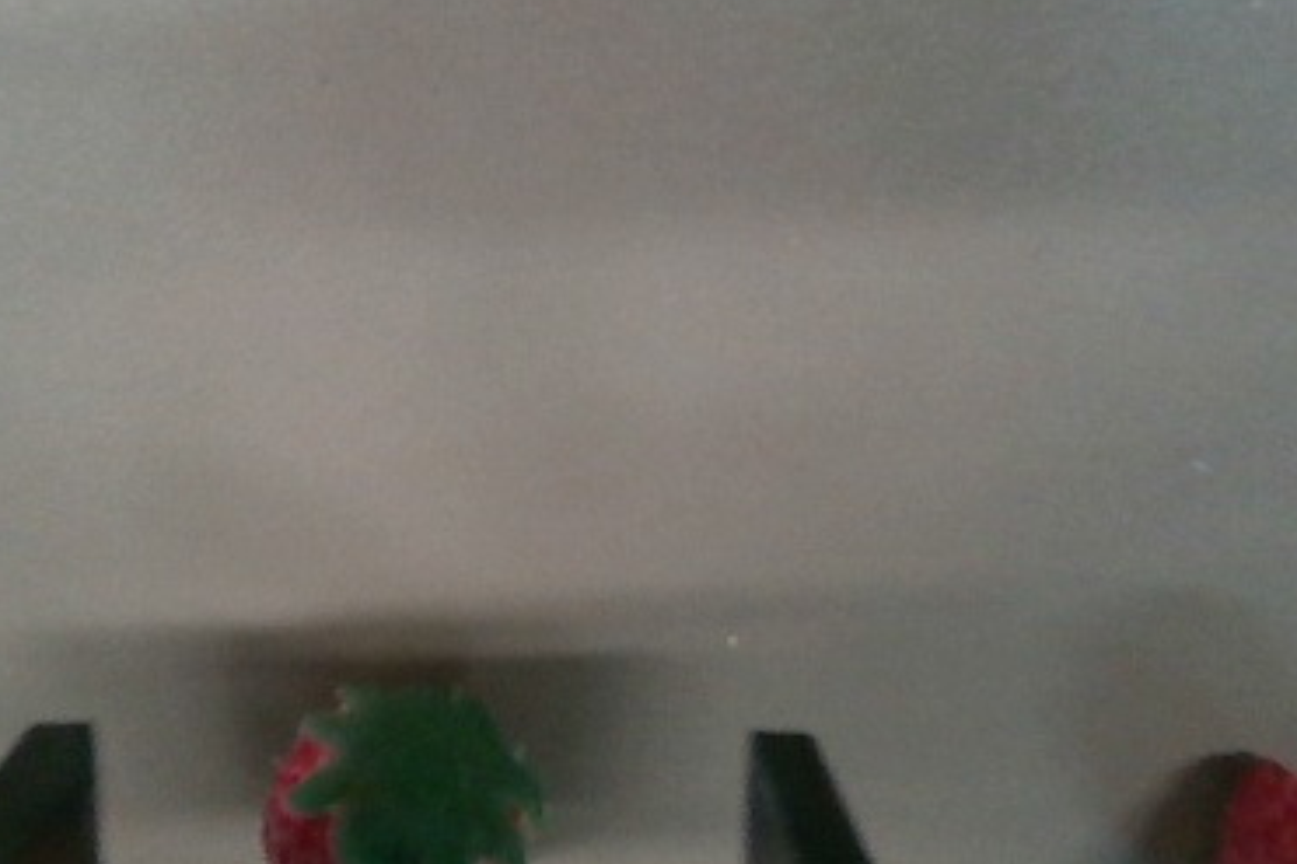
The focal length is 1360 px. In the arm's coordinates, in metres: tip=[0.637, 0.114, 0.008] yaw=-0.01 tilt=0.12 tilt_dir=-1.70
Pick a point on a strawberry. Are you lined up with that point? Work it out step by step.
Strawberry: pixel (400, 806)
Spot straight below the gripper: (433, 778)
Offset right in the image ≈ -0.003 m
Offset up in the image ≈ 0.004 m
Image right, in the arm's axes = (cos(yaw), sin(yaw)) = (cos(-0.01), sin(-0.01)) = (1.000, -0.010)
Image up, in the arm's axes = (-sin(yaw), cos(yaw)) = (0.010, 1.000)
Move = offset right × image right + offset up × image up = -0.003 × (1.000, -0.010) + 0.004 × (0.010, 1.000) = (-0.003, 0.004) m
Goal = tip + move = (0.637, 0.114) + (-0.003, 0.004) = (0.634, 0.118) m
Length of the move = √((-0.003)² + 0.004²) = 0.005 m
Lined up (within 0.02 m)? 0.005 < 0.02, so yes
